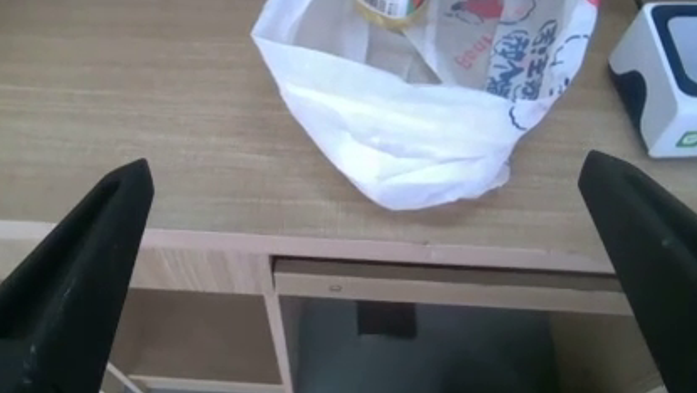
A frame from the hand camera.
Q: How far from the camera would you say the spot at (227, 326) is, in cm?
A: Its depth is about 94.1 centimetres.
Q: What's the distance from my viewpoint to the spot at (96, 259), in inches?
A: 3.8 inches.
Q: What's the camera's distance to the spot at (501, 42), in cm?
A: Maybe 49.8 centimetres.
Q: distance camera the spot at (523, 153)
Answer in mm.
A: It's about 450 millimetres away.
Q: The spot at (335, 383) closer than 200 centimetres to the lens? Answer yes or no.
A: yes
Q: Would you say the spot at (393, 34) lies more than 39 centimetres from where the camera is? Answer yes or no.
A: yes
